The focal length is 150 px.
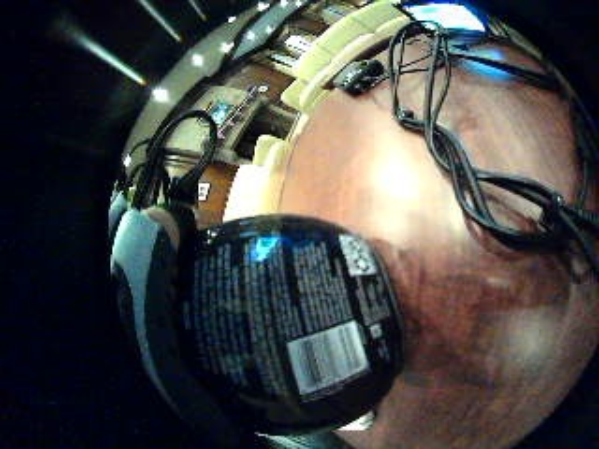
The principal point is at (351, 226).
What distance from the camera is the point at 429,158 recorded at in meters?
0.092

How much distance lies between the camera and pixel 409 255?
94 mm

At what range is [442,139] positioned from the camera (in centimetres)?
7.2

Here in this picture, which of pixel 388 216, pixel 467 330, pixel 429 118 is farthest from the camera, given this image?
pixel 388 216

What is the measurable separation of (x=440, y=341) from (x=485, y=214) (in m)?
0.074

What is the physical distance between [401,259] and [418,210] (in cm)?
3.4

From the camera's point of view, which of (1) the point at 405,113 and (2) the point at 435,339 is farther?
(1) the point at 405,113

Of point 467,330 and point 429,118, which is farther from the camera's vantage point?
point 429,118

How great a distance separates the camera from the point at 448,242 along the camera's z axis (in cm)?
7.6

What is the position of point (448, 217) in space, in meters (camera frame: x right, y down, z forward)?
(0.058, -0.005, 0.079)

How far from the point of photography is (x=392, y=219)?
110mm

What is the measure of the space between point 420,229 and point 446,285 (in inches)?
1.53

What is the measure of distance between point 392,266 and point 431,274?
29mm

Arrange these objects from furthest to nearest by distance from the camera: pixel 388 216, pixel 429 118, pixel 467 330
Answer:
pixel 388 216, pixel 429 118, pixel 467 330

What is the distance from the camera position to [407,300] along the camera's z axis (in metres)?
0.087

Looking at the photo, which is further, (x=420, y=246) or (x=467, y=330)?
(x=420, y=246)

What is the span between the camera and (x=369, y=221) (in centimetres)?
12.5

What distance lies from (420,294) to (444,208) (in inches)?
2.15

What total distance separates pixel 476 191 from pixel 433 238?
3.9 centimetres

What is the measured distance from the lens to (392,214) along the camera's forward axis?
0.363 feet

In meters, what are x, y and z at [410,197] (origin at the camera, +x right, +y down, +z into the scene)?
(0.042, -0.020, 0.101)

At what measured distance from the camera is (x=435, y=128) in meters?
0.074

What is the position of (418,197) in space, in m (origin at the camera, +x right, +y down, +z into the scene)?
(0.045, -0.020, 0.097)
